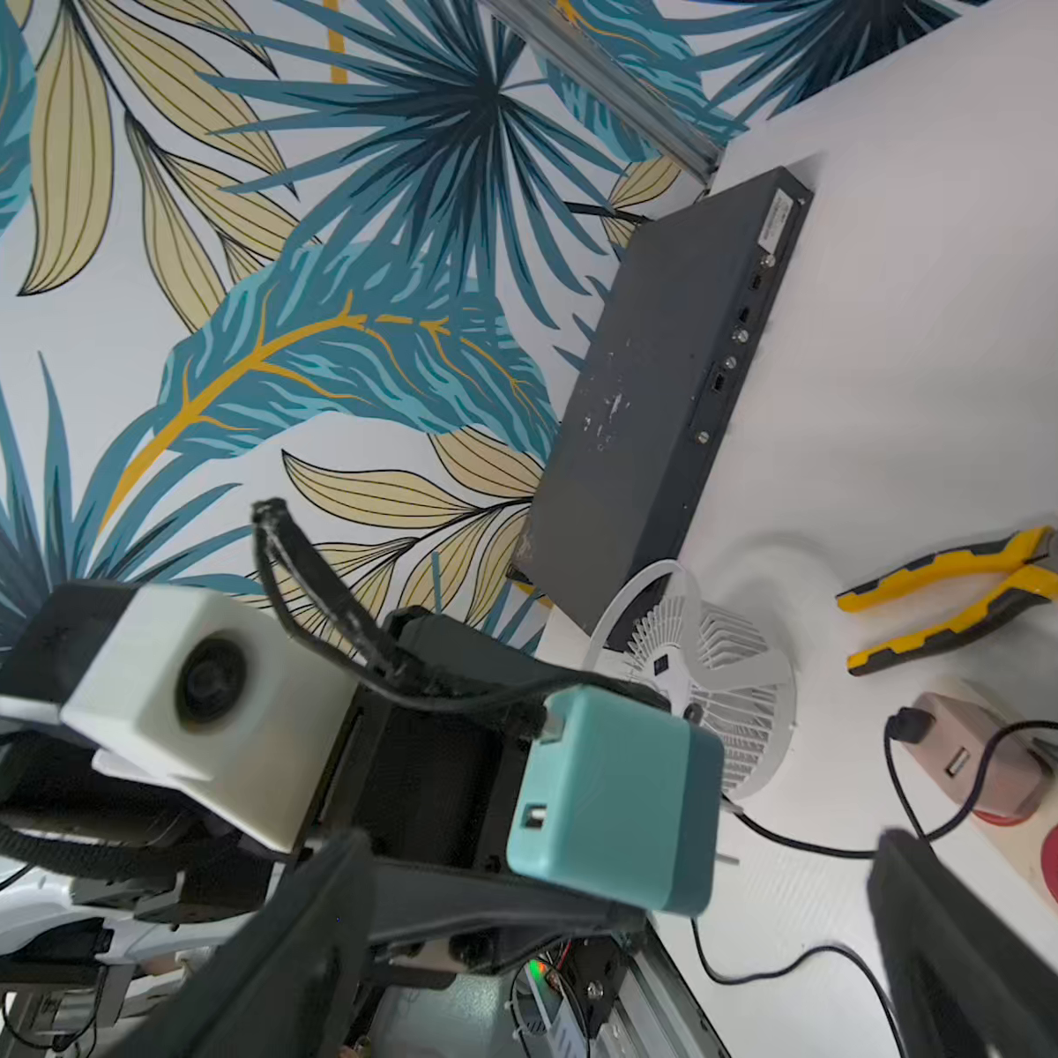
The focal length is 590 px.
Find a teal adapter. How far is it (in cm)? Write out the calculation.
Pixel: (617, 809)
Edge pixels: (524, 772), (717, 824)
Size in the image = sqrt((717 - 524)^2 + (824 - 772)^2) = 200 px
Actual size ≈ 4.8 cm
Distance from the camera = focal length * actual size / size in the image = 590 * 4.8 / 200 = 14.2 cm
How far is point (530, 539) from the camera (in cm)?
75.7
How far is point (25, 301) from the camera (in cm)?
53.2
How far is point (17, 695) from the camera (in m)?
0.117
